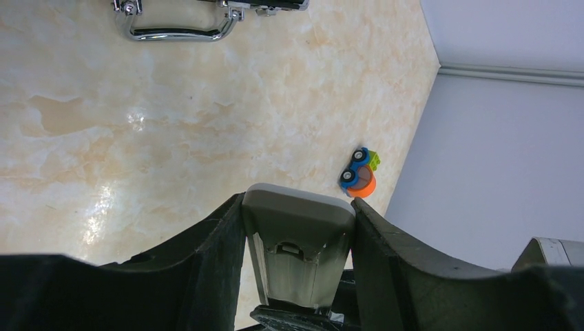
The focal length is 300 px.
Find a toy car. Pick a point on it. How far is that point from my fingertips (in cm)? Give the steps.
Where the fingertips would meet: pixel (296, 204), depth ≈ 14.9 cm
Toy car: pixel (357, 182), depth ≈ 57.0 cm
Ahead = object depth - fingertip depth = 57.0 - 14.9 = 42.1 cm
Right of the fingertips ≈ 11.7 cm
Down from the fingertips ≈ 1.3 cm
Distance = √(ahead² + right² + down²) = √(42.1² + 11.7² + 1.3²) = 43.7 cm
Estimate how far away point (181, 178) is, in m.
0.317
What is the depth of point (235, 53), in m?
0.324
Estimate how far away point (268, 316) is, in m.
0.177
